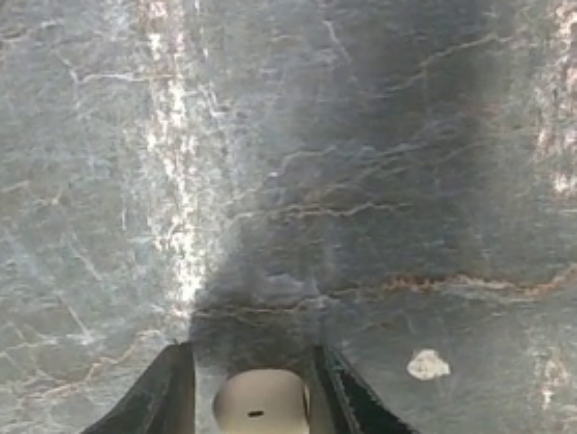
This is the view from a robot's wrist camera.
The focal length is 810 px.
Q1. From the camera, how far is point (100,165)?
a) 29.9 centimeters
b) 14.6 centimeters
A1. b) 14.6 centimeters

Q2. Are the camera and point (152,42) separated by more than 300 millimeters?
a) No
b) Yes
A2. a) No

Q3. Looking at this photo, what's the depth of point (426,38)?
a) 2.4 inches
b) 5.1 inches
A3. b) 5.1 inches

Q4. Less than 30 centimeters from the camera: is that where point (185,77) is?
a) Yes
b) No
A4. a) Yes

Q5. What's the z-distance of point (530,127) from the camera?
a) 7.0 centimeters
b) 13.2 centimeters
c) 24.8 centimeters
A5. b) 13.2 centimeters

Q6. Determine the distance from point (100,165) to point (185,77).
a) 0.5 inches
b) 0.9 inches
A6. b) 0.9 inches

